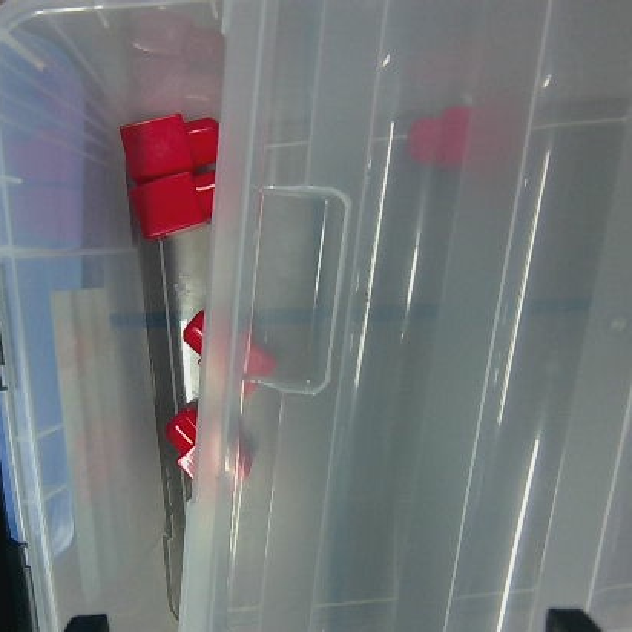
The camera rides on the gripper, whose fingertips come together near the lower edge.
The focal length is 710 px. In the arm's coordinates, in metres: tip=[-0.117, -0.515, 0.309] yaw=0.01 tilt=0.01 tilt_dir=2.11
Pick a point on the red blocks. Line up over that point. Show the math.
Red blocks: pixel (171, 149)
Spot straight below the gripper: (292, 409)
Offset right in the picture ≈ -0.067 m
Offset up in the picture ≈ 0.160 m
Picture right, in the arm's axes = (cos(yaw), sin(yaw)) = (cos(0.01), sin(0.01)) = (1.000, 0.010)
Picture up, in the arm's axes = (-sin(yaw), cos(yaw)) = (-0.010, 1.000)
Move = offset right × picture right + offset up × picture up = -0.067 × (1.000, 0.010) + 0.160 × (-0.010, 1.000) = (-0.069, 0.159) m
New position = tip + move = (-0.117, -0.515) + (-0.069, 0.159) = (-0.186, -0.356) m
Length of the move = √((-0.069)² + 0.159²) = 0.173 m
Lined up to begin with (within 0.02 m)? 0.173 ≥ 0.02, so no
